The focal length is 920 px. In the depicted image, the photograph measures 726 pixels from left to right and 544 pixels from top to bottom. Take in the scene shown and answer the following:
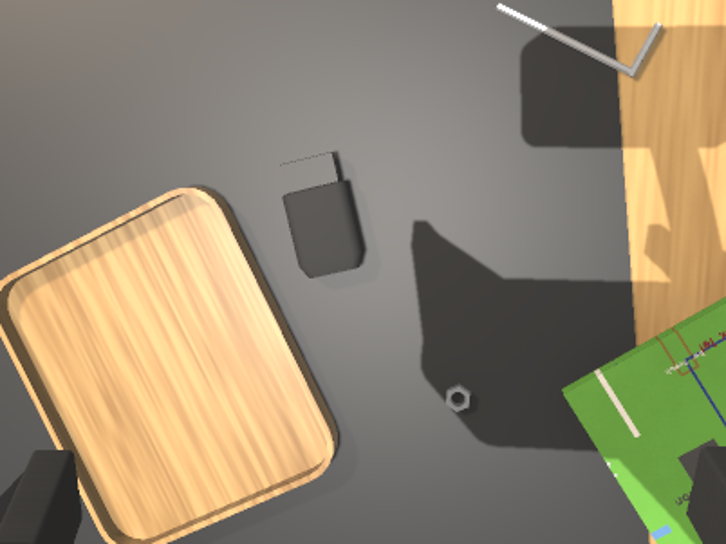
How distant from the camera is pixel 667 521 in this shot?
382mm

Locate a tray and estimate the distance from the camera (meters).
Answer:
(165,371), 0.407 meters

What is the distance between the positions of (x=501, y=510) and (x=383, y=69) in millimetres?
194

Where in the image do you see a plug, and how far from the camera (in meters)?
(320, 215), 0.381 meters

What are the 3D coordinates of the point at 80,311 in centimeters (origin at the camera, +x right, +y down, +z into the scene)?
(-12.7, 1.8, 40.9)

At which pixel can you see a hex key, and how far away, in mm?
(584,47), 371 mm

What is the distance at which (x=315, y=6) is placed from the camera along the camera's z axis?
1.261ft

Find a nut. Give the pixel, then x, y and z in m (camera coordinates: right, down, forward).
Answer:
(457, 405), at (0.040, 0.057, 0.392)

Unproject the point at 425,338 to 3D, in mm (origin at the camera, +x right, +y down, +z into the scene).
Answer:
(26, 29, 395)

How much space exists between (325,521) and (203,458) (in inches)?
2.43

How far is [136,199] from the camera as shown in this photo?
403 millimetres

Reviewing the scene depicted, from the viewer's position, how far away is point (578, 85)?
0.376 metres

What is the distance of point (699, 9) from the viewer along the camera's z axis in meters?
0.368

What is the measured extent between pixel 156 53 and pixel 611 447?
9.97 inches

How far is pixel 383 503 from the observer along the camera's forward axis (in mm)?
405

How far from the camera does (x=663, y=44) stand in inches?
14.62

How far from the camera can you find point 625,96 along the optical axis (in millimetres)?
375
